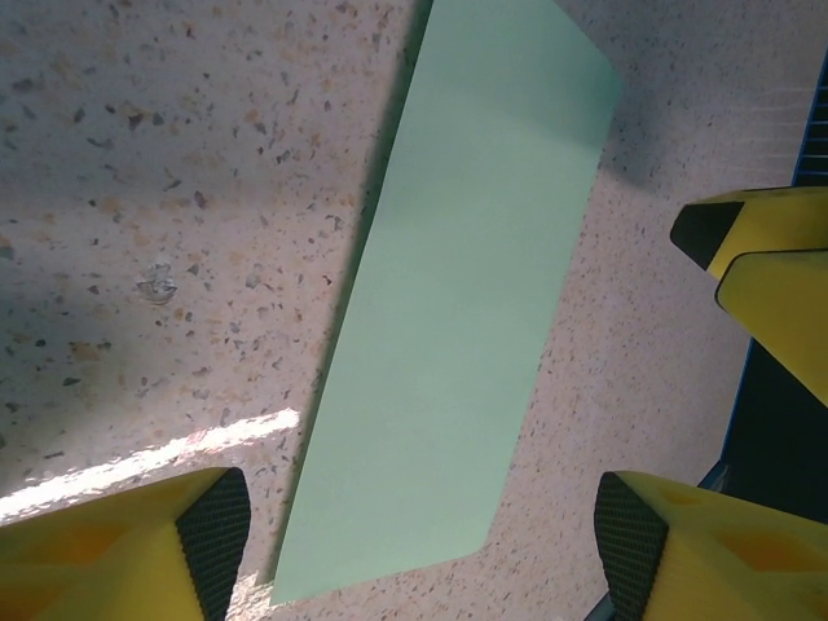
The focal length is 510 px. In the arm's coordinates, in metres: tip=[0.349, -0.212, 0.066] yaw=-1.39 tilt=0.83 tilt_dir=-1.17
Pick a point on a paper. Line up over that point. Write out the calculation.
Paper: at (512, 96)
Spot straight below the gripper: (265, 398)
Error right in the image ≈ 0.101 m
Error up in the image ≈ 0.078 m
Image right, in the arm's axes = (cos(yaw), sin(yaw)) = (cos(-1.39), sin(-1.39)) = (0.180, -0.984)
Image up, in the arm's axes = (-sin(yaw), cos(yaw)) = (0.984, 0.180)
Move = error right × image right + error up × image up = 0.101 × (0.180, -0.984) + 0.078 × (0.984, 0.180) = (0.095, -0.085) m
Goal = tip + move = (0.349, -0.212) + (0.095, -0.085) = (0.444, -0.297) m
Length of the move = √(0.095² + (-0.085)²) = 0.127 m
Lined up before moving (within 0.02 m)? 0.127 ≥ 0.02, so no
